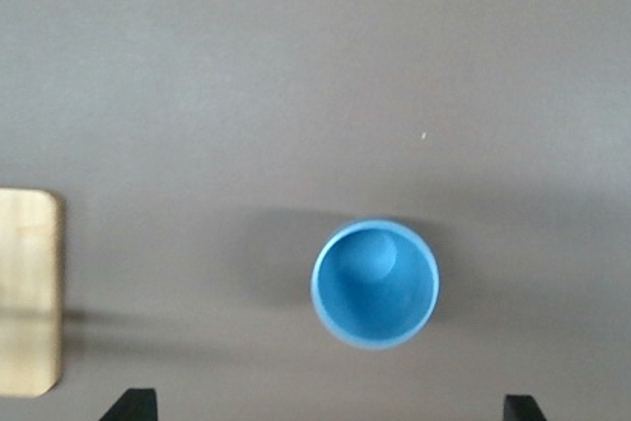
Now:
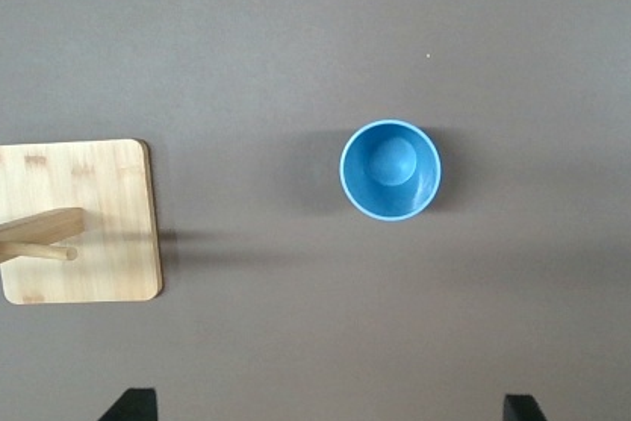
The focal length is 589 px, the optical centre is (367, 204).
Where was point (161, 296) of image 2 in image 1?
[55, 391]
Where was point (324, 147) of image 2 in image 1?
[287, 228]
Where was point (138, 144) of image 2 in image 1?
[49, 198]
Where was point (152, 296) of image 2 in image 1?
[42, 390]
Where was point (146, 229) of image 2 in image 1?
[45, 305]
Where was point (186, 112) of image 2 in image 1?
[118, 165]
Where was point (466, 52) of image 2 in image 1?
[470, 136]
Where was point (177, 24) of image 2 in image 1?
[120, 56]
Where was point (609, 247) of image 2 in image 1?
[603, 376]
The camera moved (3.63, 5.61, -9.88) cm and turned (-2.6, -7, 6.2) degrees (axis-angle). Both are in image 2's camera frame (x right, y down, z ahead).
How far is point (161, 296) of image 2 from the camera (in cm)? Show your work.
In image 1: (55, 391)
Lens distortion: small
With the camera's turn undone = (55, 391) rotated by (2.6, 7, -6.2) degrees = (164, 380)
Parallax in y = 380 − 296 = 84 px
Pixels from centre = 380 − 204 = 176 px
Depth = (focal length × move down − pixels from centre × move ahead) / parallax = (589 × 5.61 − 176 × (-9.88)) / 84 = (3304.29 − (-1738.88)) / 84 = 5043.17 / 84 = 60.0 cm
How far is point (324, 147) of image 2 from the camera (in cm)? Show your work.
In image 1: (287, 228)
Lens distortion: small
With the camera's turn undone = (287, 228) rotated by (2.6, 7, -6.2) degrees = (361, 206)
Parallax in y = 206 − 147 = 59 px
Pixels from centre = 206 − 204 = 2 px
Depth = (focal length × move down − pixels from centre × move ahead) / parallax = (589 × 5.61 − 2 × (-9.88)) / 59 = (3304.29 − (-19.76)) / 59 = 3324.05 / 59 = 56.3 cm
